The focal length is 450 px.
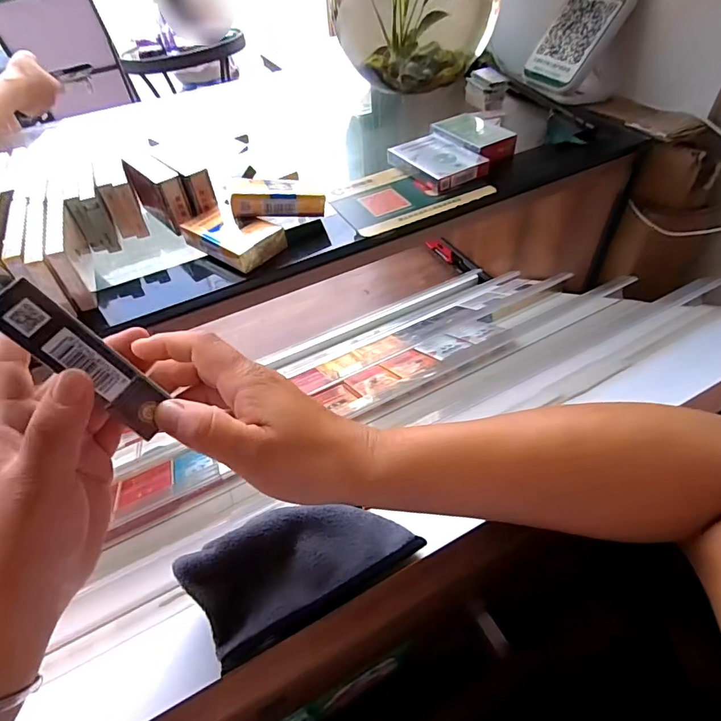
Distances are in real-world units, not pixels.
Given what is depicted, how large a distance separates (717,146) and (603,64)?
0.204 metres

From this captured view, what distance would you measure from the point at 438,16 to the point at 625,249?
1.498ft

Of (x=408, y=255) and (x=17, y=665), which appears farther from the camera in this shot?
(x=408, y=255)

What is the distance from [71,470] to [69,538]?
33 mm

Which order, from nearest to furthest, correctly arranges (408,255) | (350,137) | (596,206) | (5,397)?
(5,397), (596,206), (408,255), (350,137)

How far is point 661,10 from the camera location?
1.878 ft

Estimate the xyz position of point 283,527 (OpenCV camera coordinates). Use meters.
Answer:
(-0.050, 0.109, 0.297)

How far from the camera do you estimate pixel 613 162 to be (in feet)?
1.891

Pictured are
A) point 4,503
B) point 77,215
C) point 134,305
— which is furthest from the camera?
point 134,305

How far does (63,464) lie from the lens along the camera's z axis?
0.643 ft

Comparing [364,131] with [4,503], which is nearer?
[4,503]

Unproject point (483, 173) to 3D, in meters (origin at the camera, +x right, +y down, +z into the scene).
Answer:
(0.133, -0.203, 0.495)

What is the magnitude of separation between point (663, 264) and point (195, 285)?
0.639 meters

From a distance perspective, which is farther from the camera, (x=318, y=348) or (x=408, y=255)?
(x=408, y=255)

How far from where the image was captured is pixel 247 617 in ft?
0.919

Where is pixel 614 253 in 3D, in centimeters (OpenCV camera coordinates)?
(36.7, -15.4, 65.7)

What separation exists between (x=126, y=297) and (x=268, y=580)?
330 millimetres

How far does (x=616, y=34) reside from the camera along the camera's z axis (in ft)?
2.038

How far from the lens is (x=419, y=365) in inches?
22.58

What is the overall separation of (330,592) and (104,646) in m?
0.179

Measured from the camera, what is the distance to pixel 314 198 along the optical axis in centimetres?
43.1

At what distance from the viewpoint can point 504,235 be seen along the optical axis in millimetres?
821

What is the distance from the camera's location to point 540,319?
0.601m
